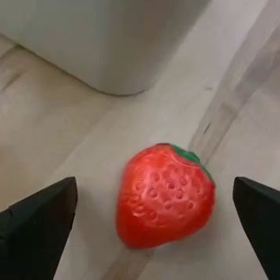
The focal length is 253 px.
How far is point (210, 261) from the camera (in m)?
0.11
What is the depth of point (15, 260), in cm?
6.1
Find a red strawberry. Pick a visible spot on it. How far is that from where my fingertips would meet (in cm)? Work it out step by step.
Where the fingertips would meet: pixel (156, 186), depth: about 11.0 cm
Red strawberry: pixel (164, 194), depth: about 9.4 cm
Ahead = object depth - fingertip depth = 9.4 - 11.0 = -1.6 cm
Right of the fingertips: about 0.1 cm
Down from the fingertips: about 0.0 cm
Total distance = sqrt(ahead^2 + right^2 + down^2) = sqrt((-1.6)^2 + 0.1^2 + 0.0^2) = 1.6 cm
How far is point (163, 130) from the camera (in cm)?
12.4
